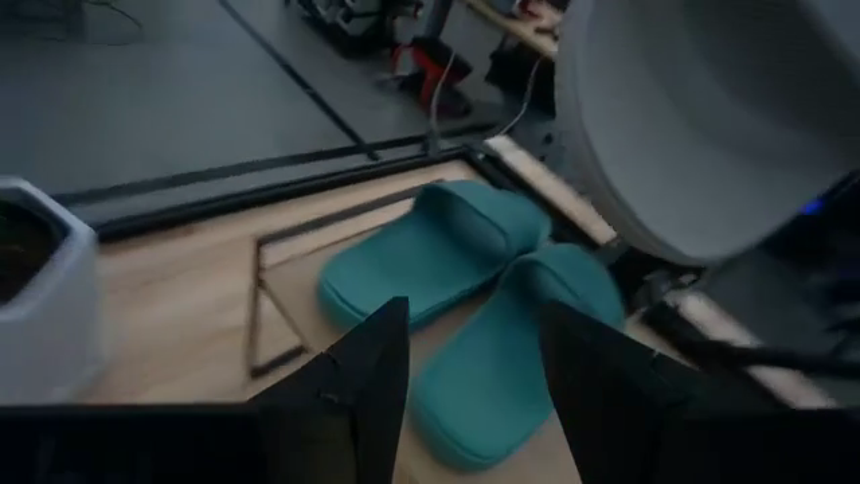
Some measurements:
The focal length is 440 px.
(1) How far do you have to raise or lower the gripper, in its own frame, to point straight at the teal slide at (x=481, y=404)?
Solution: Down 13.9 cm
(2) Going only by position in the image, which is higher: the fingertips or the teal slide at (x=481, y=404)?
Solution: The fingertips
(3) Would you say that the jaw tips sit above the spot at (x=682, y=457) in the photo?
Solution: Yes
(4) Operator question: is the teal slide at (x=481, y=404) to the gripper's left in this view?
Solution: No
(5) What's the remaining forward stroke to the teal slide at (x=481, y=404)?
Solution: ~13.6 cm
